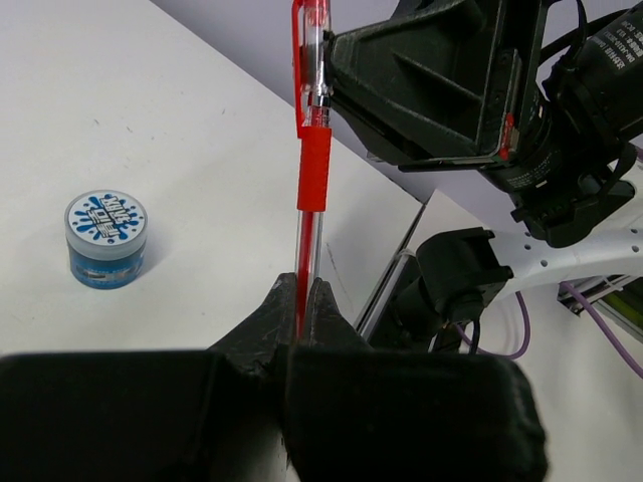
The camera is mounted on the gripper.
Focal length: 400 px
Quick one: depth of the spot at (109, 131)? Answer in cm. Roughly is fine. About 48 cm from the camera.
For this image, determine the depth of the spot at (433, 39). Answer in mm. The depth is 169 mm.
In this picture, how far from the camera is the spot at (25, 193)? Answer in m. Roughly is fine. I'd estimate 0.39 m.
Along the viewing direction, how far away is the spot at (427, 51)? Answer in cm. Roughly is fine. The camera is 17 cm from the spot at (427, 51).
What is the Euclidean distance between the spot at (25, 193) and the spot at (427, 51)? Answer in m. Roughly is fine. About 0.41 m apart.
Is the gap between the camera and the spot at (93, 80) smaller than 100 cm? yes
